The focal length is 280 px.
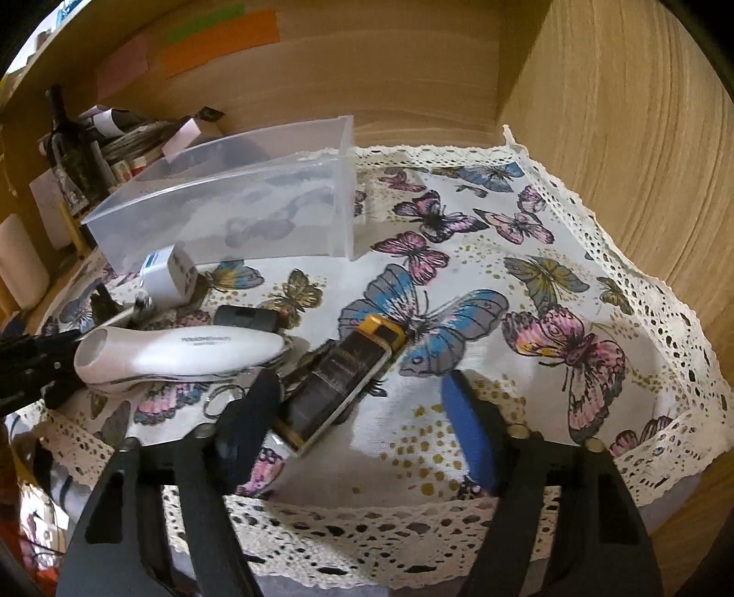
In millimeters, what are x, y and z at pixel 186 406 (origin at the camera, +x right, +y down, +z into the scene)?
(-92, 54, 122)

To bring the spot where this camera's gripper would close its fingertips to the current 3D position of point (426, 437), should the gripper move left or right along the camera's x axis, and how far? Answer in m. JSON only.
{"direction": "right", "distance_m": 0.027}

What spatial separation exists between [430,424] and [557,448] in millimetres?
59

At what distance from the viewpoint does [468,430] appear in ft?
0.27

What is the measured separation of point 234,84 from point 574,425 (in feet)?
1.71

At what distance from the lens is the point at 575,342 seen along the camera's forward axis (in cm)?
12.5

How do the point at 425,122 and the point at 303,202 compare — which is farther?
the point at 425,122

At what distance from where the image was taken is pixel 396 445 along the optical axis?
107 mm

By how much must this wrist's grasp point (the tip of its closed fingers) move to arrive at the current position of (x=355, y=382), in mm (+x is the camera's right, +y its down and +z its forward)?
(-3, -1, -4)

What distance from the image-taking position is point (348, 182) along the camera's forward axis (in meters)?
0.16

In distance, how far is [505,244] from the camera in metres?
0.20

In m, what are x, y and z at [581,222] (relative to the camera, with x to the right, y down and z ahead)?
(0.196, -0.072, 0.186)

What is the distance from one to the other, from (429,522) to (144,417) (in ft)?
0.50

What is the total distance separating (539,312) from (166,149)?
0.47 metres

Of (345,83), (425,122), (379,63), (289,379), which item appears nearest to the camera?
(289,379)

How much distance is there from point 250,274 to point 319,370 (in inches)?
3.81

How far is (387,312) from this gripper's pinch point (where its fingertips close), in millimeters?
47

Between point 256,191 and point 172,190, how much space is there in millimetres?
65

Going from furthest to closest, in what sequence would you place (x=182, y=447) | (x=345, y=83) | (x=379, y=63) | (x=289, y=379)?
(x=345, y=83) > (x=379, y=63) > (x=289, y=379) > (x=182, y=447)

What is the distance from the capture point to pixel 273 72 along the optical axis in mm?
289

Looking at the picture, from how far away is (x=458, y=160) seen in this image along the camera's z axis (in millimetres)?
305

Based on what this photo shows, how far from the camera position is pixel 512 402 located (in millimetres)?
113

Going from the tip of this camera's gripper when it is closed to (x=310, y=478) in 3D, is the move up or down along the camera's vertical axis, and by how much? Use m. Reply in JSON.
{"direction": "down", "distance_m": 0.035}

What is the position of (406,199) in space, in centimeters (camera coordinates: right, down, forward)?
(4.3, -9.8, 25.0)

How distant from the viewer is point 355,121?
0.35 meters

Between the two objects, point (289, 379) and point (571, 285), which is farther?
point (571, 285)

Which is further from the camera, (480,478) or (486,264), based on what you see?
(486,264)
